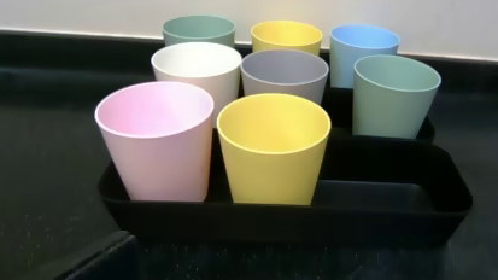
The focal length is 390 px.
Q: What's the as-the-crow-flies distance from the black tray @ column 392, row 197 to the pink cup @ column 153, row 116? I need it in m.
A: 0.211 m
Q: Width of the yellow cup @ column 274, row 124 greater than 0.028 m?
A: Yes
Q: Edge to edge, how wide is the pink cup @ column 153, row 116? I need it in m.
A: 0.067 m
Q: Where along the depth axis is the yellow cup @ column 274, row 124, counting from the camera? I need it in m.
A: 0.310 m
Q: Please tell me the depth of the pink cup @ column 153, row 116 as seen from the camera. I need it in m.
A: 0.295 m
